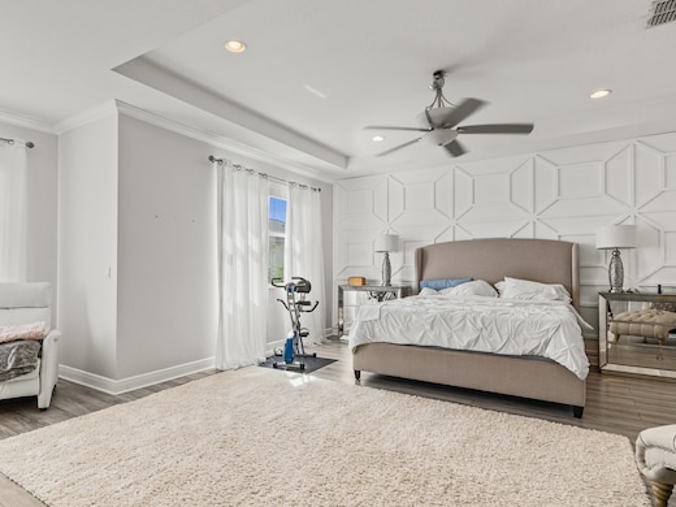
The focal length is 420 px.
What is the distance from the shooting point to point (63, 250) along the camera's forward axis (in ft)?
14.1

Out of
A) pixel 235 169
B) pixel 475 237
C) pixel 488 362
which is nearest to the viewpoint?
pixel 488 362

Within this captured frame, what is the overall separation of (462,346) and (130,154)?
3.66m

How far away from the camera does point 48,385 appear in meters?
3.27

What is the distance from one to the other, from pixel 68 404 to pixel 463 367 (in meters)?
3.51

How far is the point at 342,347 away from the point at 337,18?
455cm

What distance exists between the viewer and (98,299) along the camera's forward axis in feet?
13.0

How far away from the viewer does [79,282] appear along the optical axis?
4.12 meters

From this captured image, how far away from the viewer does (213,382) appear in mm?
4139

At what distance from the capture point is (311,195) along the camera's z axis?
262 inches

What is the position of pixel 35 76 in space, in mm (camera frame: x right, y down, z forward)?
(-2446, -1435, 3201)

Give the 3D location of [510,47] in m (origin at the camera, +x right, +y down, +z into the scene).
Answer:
(1.33, -1.60, 3.30)

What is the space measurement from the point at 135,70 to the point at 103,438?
2.83 meters

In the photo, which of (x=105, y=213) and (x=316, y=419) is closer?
(x=316, y=419)

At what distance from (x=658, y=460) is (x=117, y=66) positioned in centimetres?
422

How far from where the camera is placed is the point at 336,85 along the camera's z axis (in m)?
3.89

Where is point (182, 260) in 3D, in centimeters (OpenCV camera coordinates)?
(-171, 8, 447)

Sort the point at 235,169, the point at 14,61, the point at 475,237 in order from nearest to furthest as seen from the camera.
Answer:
1. the point at 14,61
2. the point at 235,169
3. the point at 475,237

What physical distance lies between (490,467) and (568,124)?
13.9 ft

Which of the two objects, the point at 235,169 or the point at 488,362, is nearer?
the point at 488,362

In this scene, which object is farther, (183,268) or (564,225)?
(564,225)

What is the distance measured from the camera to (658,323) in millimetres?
4772

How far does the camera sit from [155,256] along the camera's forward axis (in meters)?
4.17
